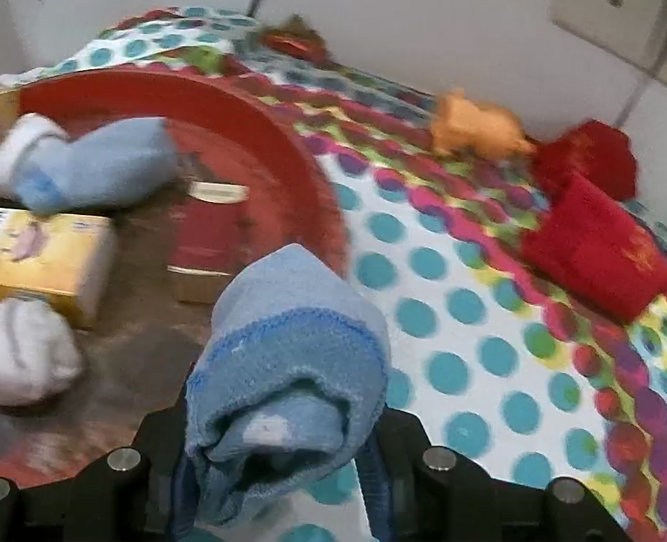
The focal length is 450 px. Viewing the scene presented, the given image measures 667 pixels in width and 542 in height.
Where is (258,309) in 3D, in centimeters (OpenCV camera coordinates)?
(-1.6, 0.8, 9.3)

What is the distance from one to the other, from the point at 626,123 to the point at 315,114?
28.0 cm

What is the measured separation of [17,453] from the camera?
15.1 cm

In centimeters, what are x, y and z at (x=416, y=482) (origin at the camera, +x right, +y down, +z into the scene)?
(1.7, 4.1, 7.9)

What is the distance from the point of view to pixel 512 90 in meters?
0.359

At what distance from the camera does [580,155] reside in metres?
0.299

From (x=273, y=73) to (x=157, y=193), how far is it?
18.3 centimetres

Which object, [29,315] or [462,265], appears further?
[462,265]

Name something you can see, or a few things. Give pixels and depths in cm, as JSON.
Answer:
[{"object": "orange toy", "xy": [478, 123], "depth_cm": 31.1}, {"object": "polka-dot cloth", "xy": [463, 372], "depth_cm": 22.1}, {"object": "red tray", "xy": [283, 148], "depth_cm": 26.7}]

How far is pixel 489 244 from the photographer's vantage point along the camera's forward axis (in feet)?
0.929

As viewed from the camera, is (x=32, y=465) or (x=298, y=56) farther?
(x=298, y=56)

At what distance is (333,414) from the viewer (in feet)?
0.252

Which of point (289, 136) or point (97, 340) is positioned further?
point (289, 136)

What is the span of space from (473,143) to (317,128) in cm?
12.3

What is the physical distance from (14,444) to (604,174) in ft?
1.403

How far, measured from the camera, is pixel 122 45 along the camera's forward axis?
358mm

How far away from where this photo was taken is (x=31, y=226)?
0.194 metres

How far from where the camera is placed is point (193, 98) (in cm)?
29.7
